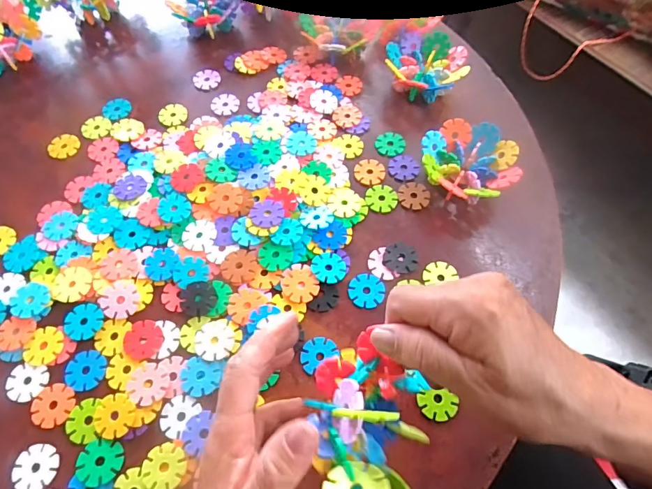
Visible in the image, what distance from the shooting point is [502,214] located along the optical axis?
1.351ft

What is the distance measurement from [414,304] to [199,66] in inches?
17.22

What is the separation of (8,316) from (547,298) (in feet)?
1.530

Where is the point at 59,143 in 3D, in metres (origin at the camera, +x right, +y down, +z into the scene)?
(-0.284, -0.108, 0.447)

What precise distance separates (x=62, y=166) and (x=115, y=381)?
0.786 feet

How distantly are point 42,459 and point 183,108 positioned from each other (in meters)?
0.357

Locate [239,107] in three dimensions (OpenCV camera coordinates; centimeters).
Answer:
(-9.8, -15.5, 47.5)

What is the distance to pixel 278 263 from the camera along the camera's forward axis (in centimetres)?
38.0

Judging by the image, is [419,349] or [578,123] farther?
[578,123]

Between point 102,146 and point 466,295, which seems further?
point 102,146

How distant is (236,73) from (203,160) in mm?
143

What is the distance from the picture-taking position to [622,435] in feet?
0.616

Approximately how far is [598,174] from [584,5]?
35.4cm

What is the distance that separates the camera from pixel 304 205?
0.408 metres

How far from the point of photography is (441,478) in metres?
0.305

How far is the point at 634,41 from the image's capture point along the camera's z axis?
83.4 cm

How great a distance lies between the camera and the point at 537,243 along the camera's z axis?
1.279ft

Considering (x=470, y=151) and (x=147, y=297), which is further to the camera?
(x=470, y=151)

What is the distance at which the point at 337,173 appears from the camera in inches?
16.86

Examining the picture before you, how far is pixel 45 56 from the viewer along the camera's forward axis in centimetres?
52.1

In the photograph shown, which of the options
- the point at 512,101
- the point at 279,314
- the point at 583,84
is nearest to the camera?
the point at 279,314

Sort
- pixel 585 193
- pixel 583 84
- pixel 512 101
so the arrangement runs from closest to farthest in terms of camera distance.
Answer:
pixel 512 101 → pixel 583 84 → pixel 585 193

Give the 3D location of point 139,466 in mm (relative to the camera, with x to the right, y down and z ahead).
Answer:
(-137, 163, 308)
